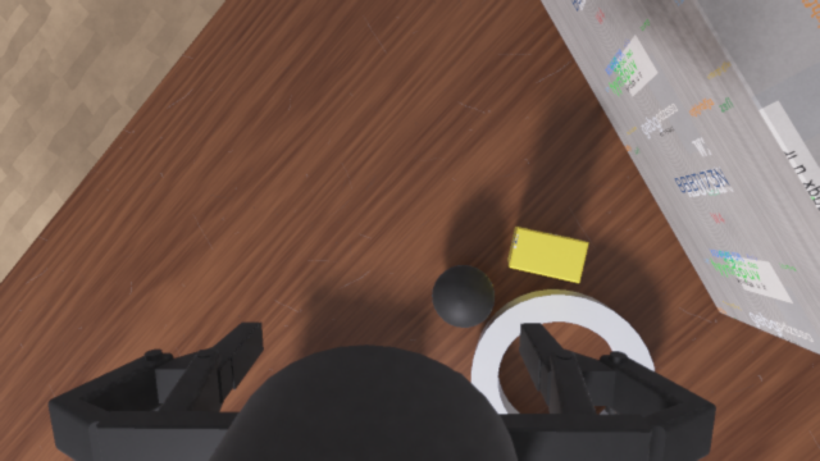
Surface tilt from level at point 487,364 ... 0°
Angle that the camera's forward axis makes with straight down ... 11°
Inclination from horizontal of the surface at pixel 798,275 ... 90°
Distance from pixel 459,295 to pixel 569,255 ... 6.8 centimeters
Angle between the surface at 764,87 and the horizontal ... 0°
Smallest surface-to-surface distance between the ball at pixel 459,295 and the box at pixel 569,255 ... 1.6 centimeters
